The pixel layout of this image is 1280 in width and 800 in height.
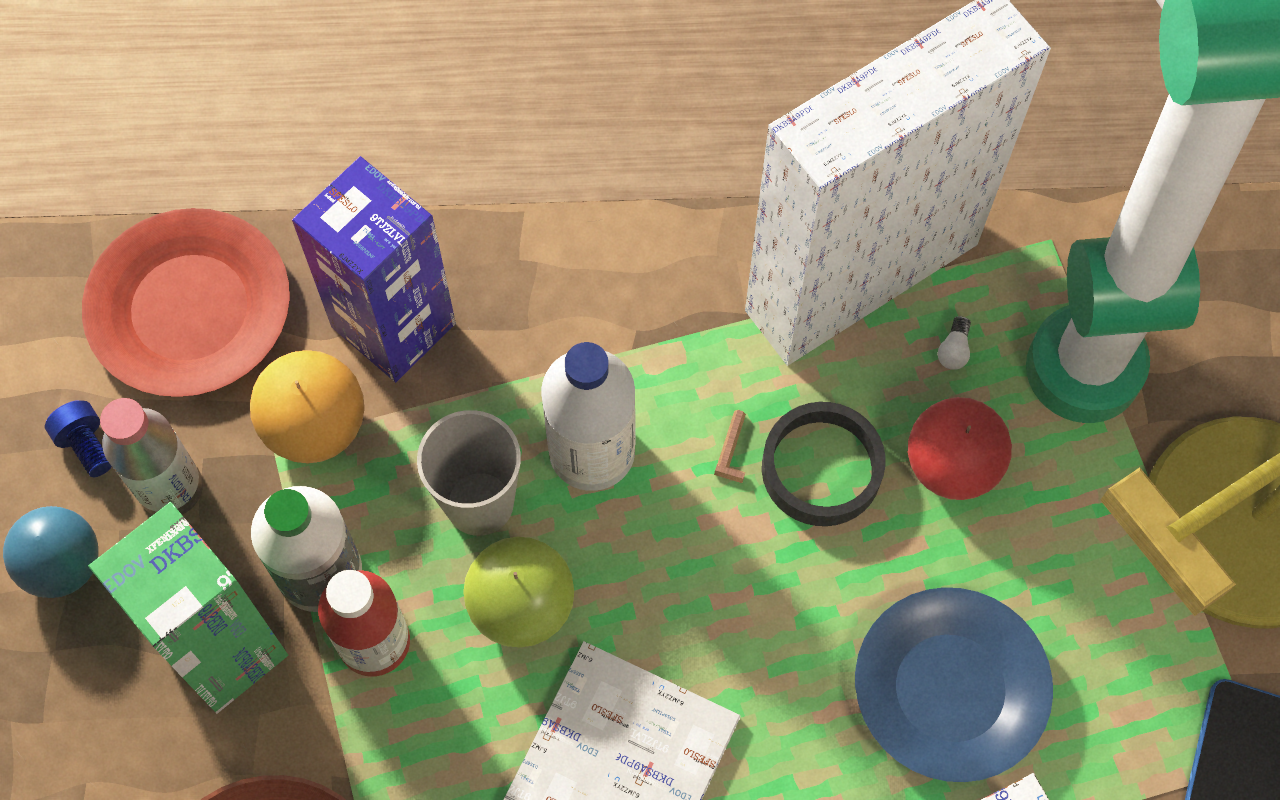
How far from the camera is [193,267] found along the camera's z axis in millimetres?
1505

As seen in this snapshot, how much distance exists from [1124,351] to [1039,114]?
0.987 meters

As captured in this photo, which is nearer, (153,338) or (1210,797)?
(1210,797)

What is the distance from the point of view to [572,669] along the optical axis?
1.378 meters

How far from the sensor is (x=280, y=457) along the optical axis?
144.9 cm

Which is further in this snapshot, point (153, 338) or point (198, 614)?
point (153, 338)

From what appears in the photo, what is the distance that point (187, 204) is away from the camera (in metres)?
2.257

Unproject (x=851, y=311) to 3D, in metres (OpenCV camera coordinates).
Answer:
(0.162, -0.068, 1.459)

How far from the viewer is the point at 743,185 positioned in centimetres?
226.7

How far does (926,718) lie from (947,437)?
204 millimetres

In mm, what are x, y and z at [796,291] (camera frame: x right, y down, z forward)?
(112, -78, 1358)

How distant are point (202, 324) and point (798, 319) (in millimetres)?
467

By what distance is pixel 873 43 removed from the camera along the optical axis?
7.678ft

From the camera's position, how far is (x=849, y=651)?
4.571ft

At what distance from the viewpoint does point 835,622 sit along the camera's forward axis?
1401 millimetres

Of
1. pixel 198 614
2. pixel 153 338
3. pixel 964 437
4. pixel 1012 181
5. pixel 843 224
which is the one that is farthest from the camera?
pixel 1012 181

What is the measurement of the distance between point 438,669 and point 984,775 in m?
0.399
